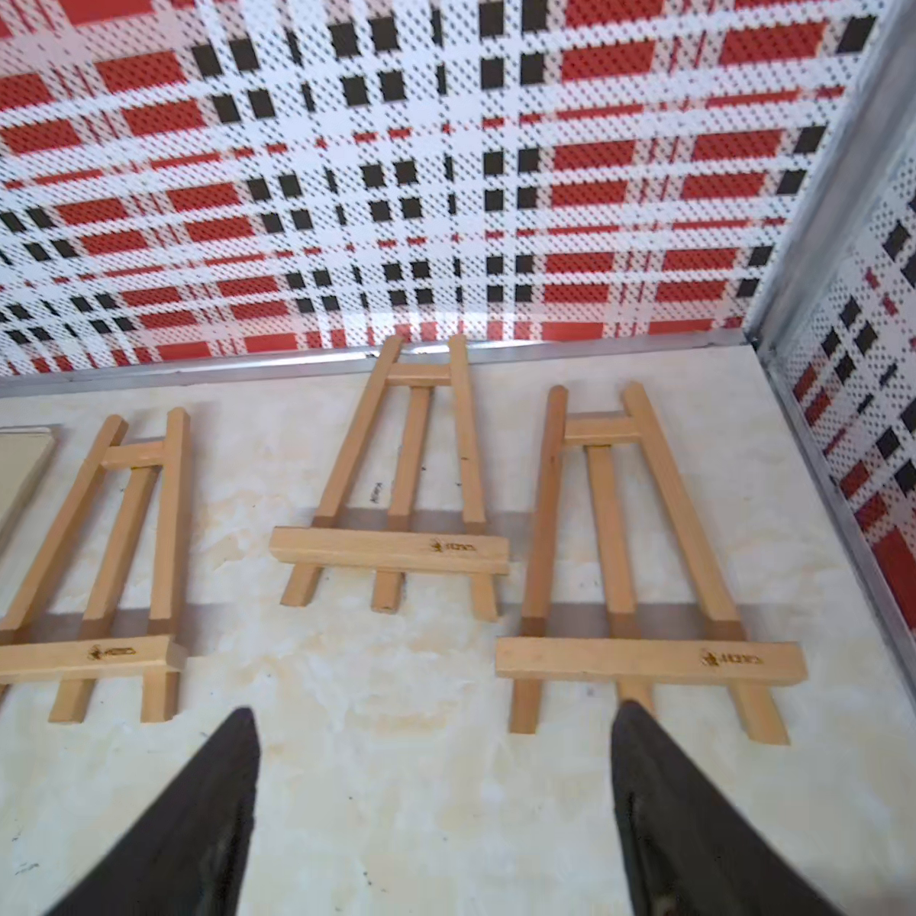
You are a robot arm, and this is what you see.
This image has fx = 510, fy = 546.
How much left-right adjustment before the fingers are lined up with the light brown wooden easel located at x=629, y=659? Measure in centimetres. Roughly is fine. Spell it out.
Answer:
right thirteen centimetres
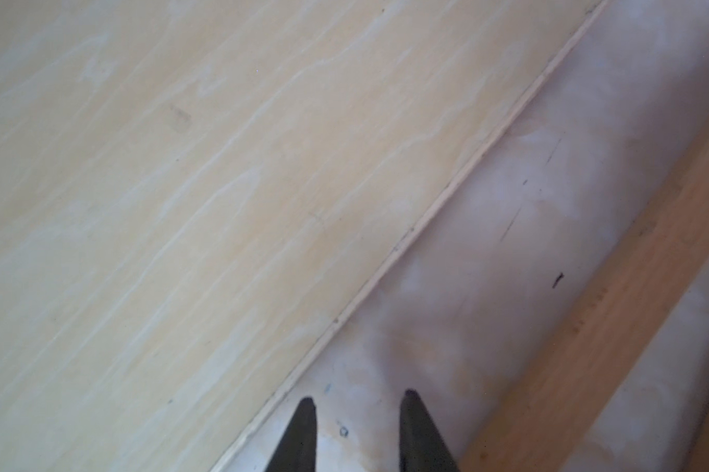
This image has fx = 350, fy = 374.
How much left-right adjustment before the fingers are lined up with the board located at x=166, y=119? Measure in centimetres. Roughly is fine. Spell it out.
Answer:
left seven centimetres
